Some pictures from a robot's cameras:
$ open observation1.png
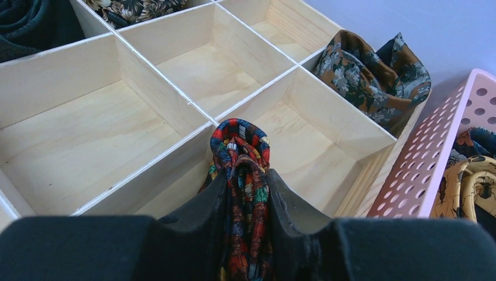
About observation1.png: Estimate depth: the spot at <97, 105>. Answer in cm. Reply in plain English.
Maybe 20.4 cm.
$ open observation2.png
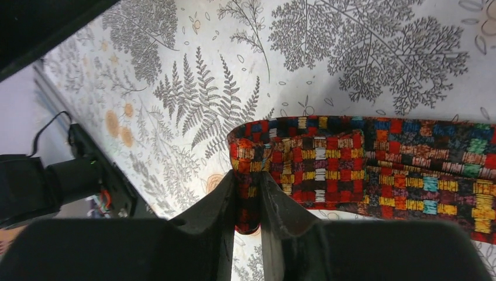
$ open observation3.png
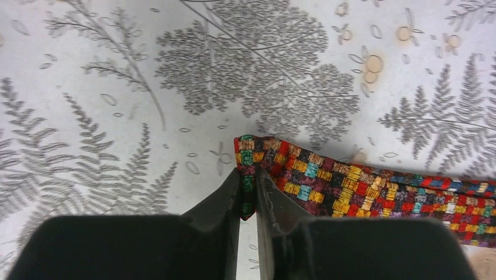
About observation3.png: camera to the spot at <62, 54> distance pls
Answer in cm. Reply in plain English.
That's 12.9 cm.
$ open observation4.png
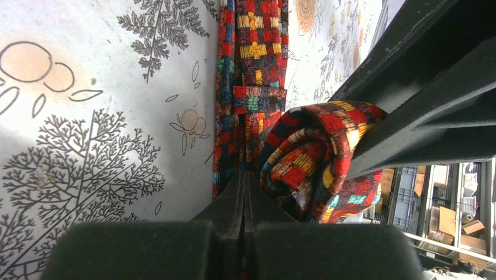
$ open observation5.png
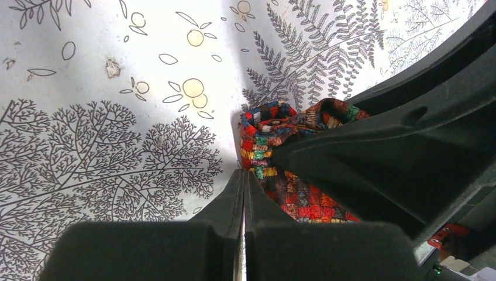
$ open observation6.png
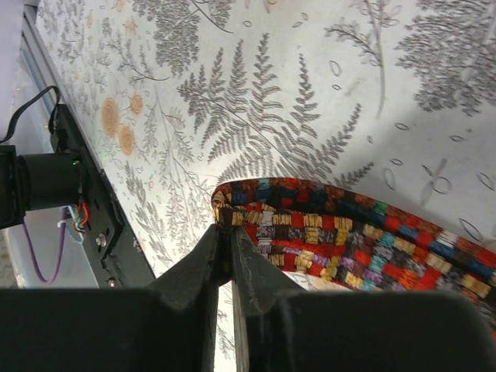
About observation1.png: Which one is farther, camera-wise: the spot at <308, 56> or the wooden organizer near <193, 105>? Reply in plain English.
That's the spot at <308, 56>.
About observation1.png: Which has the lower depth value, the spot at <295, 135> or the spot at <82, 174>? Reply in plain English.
The spot at <82, 174>, I think.
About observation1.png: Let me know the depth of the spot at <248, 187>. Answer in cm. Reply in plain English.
That's 12.3 cm.
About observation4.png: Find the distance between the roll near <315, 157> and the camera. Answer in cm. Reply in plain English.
8.9 cm.
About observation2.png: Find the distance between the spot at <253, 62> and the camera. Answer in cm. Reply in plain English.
20.0 cm from the camera.
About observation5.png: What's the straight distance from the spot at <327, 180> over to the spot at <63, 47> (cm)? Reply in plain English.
The distance is about 12.9 cm.
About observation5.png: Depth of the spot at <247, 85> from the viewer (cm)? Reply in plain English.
Around 14.5 cm.
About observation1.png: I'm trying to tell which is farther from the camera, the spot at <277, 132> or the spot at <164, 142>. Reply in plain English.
The spot at <277, 132>.
